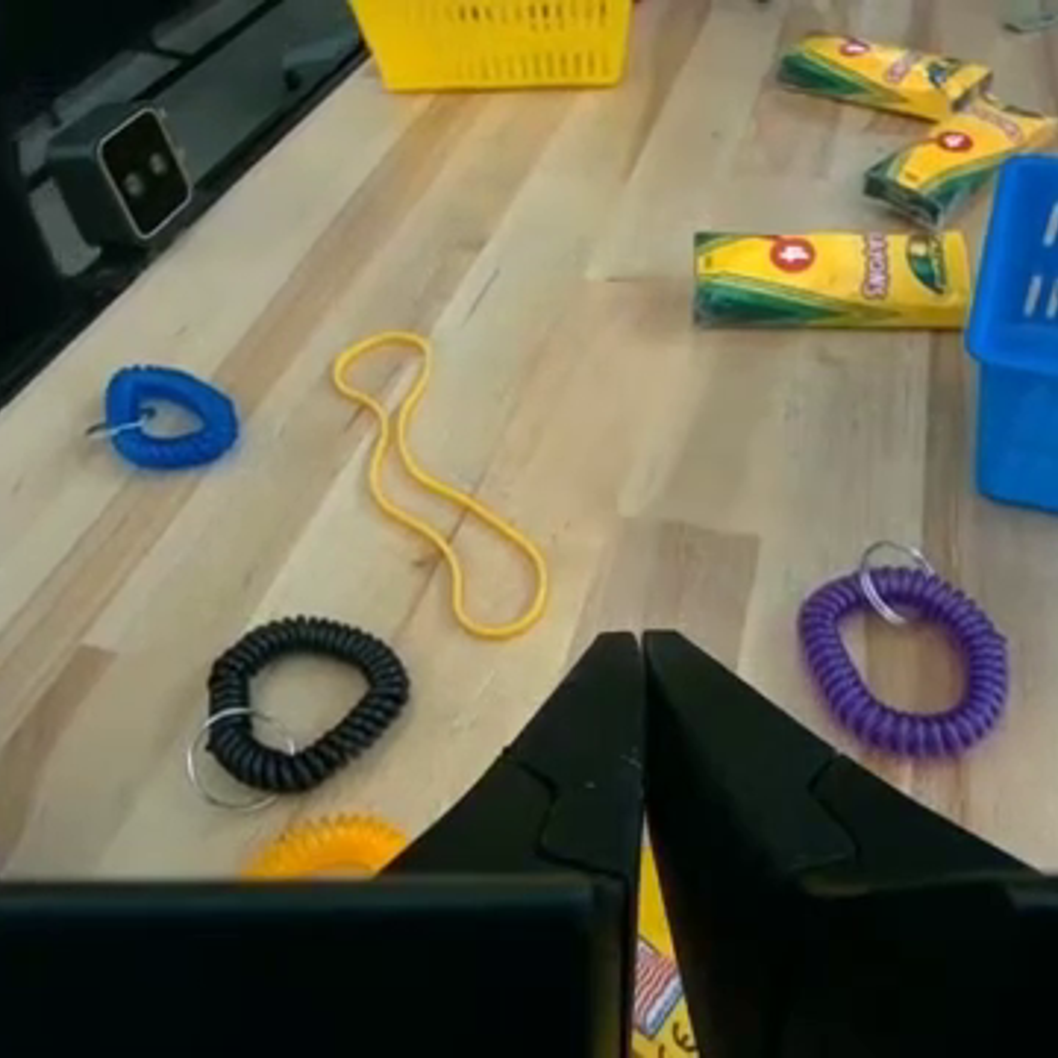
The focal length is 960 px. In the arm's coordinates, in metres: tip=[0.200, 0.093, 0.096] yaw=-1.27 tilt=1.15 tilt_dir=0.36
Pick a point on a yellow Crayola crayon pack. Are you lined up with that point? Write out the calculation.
Yellow Crayola crayon pack: at (827, 277)
Where the gripper would land if it went straight down: (696, 1021)
Gap right in the picture ~ 0.069 m
Gap up in the picture ~ 0.228 m
Picture right, in the arm's axes = (cos(yaw), sin(yaw)) = (cos(-1.27), sin(-1.27)) = (0.296, -0.955)
Picture up, in the arm's axes = (-sin(yaw), cos(yaw)) = (0.955, 0.296)
Move = gap right * picture right + gap up * picture up = 0.069 * (0.296, -0.955) + 0.228 * (0.955, 0.296) = (0.238, 0.002) m
Target = tip + move = (0.200, 0.093) + (0.238, 0.002) = (0.438, 0.095) m
Length of the move = sqrt(0.238**2 + 0.002**2) = 0.238 m
Lined up (within 0.02 m)? 0.238 >= 0.02, so no
